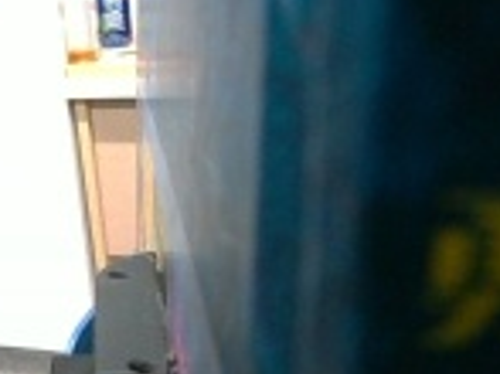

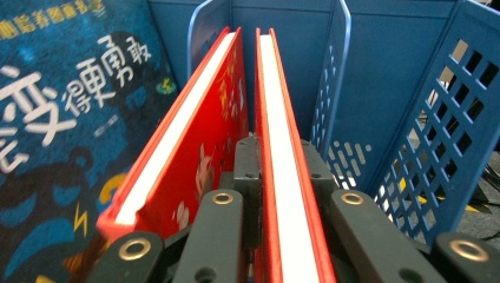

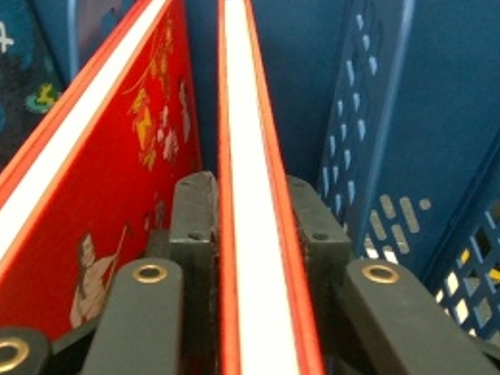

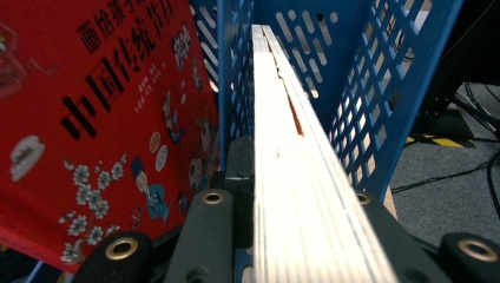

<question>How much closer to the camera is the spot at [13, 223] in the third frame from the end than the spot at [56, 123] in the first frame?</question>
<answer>1.36 m</answer>
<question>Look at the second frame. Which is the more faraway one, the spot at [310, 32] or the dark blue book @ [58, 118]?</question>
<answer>the spot at [310, 32]</answer>
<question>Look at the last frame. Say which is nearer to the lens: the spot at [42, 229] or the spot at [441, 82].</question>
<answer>the spot at [42, 229]</answer>
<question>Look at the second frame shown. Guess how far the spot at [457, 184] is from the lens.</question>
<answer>about 0.15 m</answer>
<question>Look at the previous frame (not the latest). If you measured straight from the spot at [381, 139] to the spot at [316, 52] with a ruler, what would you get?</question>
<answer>about 0.10 m</answer>
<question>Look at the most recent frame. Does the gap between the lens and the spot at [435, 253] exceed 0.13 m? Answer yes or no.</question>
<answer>no</answer>
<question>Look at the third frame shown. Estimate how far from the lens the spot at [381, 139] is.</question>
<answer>about 0.11 m</answer>
